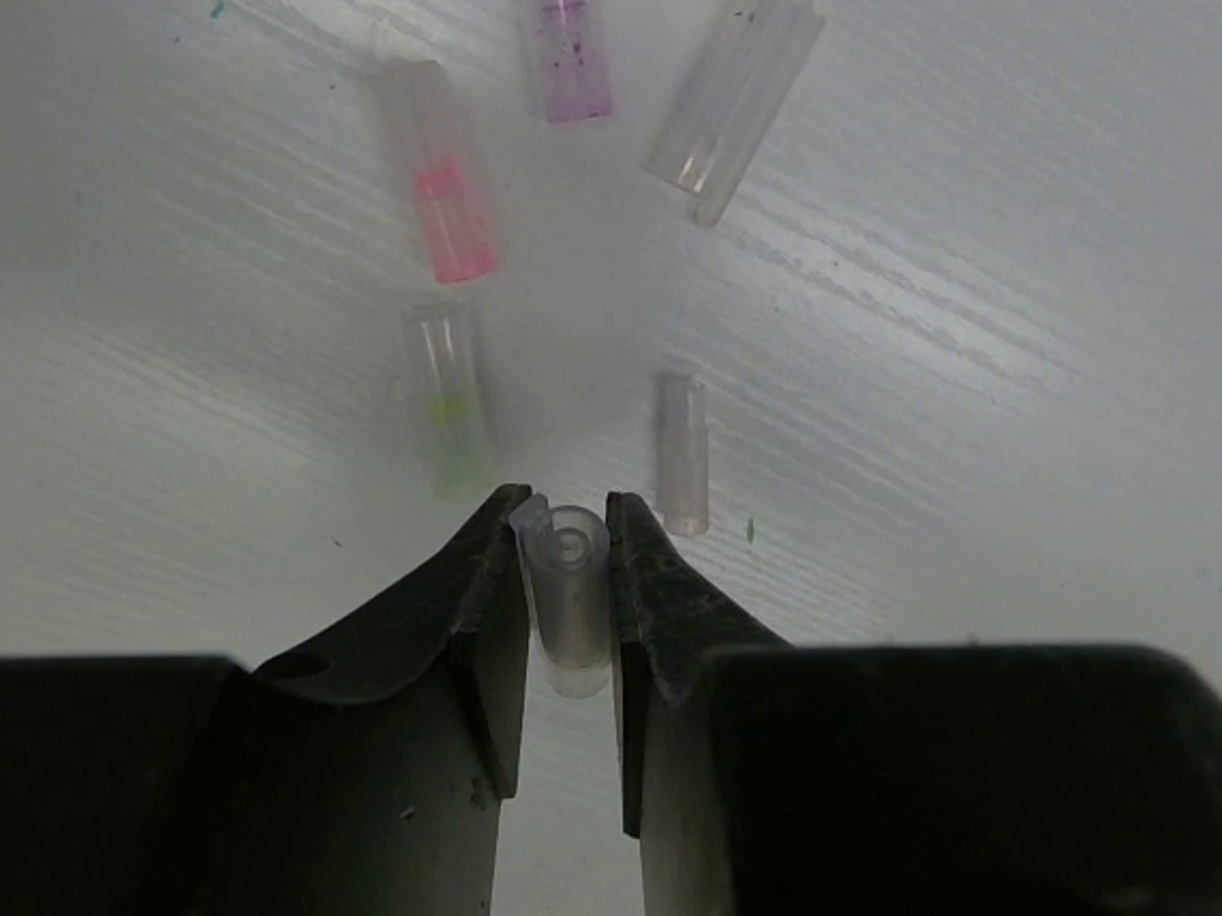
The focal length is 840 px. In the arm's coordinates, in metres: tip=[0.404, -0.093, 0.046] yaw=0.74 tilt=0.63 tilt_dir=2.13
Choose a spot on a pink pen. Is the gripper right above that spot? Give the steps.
Pink pen: pixel (429, 125)
Where the gripper would land: (570, 505)
Offset right in the image ≈ -0.023 m
Offset up in the image ≈ 0.066 m
Image right, in the arm's axes = (cos(yaw), sin(yaw)) = (cos(0.74), sin(0.74)) = (0.738, 0.674)
Image up, in the arm's axes = (-sin(yaw), cos(yaw)) = (-0.674, 0.738)
Move = offset right * image right + offset up * image up = -0.023 * (0.738, 0.674) + 0.066 * (-0.674, 0.738) = (-0.061, 0.033) m
Goal = tip + move = (0.404, -0.093) + (-0.061, 0.033) = (0.343, -0.060) m
Length of the move = sqrt((-0.061)^2 + 0.033^2) = 0.069 m
Lined up (within 0.02 m)? 0.069 >= 0.02, so no
